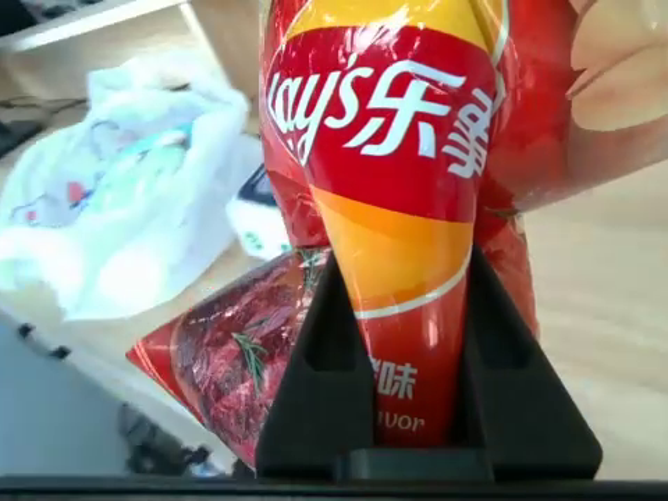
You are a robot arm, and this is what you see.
In this image, the depth of point (x=578, y=272) is roughly 0.270 m.
Point (x=386, y=331) sits 0.076 m from the camera.
The range offset of point (x=167, y=341) beyond point (x=334, y=103) is 0.062 m.
The z-distance from the camera to point (x=176, y=354) is 0.133 m.
Of point (x=164, y=125) and point (x=220, y=394), the one sitting further away is point (x=164, y=125).
The straight-line distance between point (x=220, y=394) and point (x=334, y=103) is 0.079 m.
